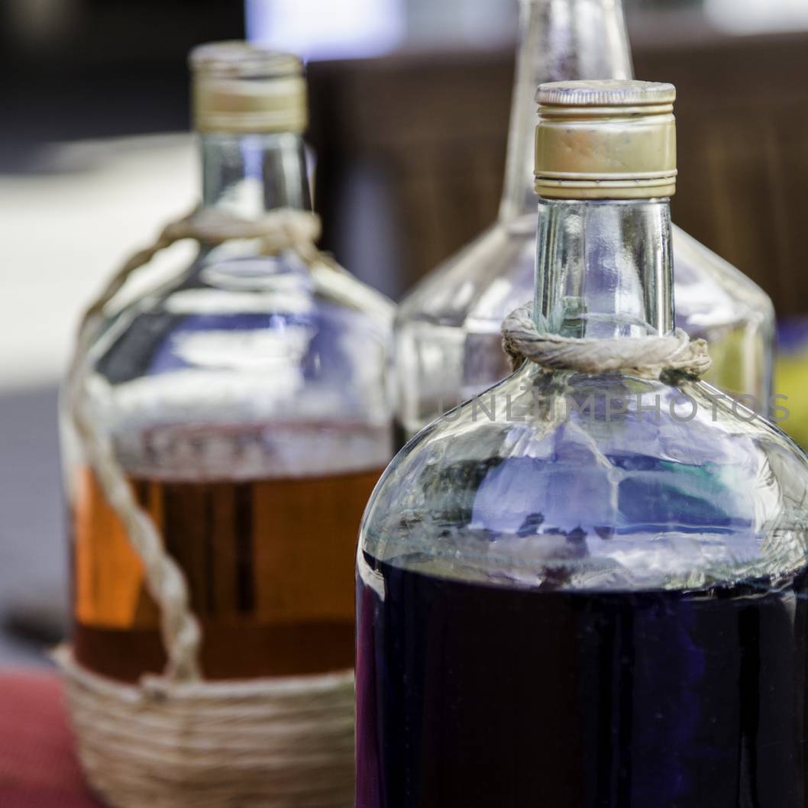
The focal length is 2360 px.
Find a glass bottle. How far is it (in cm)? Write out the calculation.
Position in the image: (232, 415)
Opposite edges: (208, 673), (266, 53)
Span in the image = sqrt((266 - 208)^2 + (673 - 53)^2) = 623 px
Physical span ≈ 20.6 cm
Distance from the camera = focal length * physical span / span in the image = 2360 * 20.6 / 623 = 78.0 cm
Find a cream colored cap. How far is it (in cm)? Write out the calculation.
Position in the image: (605, 140)
Opposite edges: (535, 143), (673, 136)
Span in the image = sqrt((673 - 535)^2 + (143 - 136)^2) = 138 px
Physical span ≈ 3.7 cm
Distance from the camera = focal length * physical span / span in the image = 2360 * 3.7 / 138 = 63.3 cm
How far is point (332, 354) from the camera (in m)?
0.791
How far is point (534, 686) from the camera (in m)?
0.629
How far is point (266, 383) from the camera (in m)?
0.788
